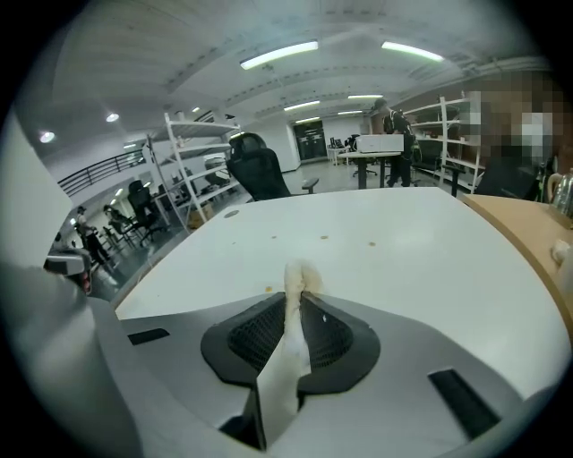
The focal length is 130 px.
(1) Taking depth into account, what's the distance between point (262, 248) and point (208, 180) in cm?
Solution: 344.1
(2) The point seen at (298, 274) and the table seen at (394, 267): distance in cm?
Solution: 12.5
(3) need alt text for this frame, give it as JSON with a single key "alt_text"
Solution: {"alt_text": "Fisheye view from a gripper over a table in an open office, with shelving, chairs and people in the background"}
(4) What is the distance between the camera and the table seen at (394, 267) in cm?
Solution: 14.4
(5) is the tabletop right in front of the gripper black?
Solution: No, it's white.
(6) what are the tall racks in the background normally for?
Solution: Storing things on shelves.
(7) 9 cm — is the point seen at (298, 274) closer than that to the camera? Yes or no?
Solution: No.
